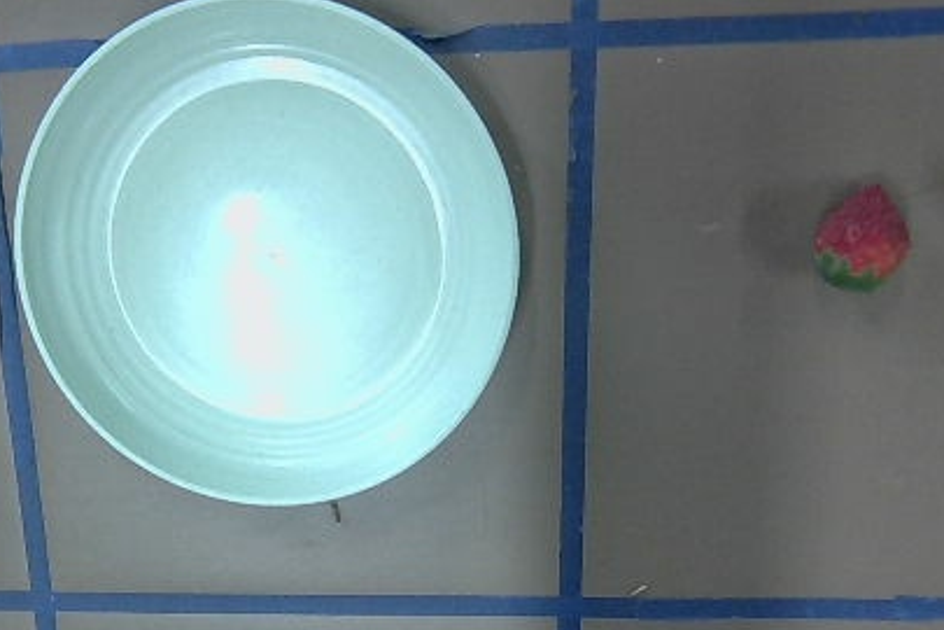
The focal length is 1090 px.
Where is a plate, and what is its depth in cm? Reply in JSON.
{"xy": [269, 232], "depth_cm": 43.5}
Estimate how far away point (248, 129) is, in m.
0.423
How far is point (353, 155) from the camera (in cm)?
42.3
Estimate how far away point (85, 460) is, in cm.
47.7
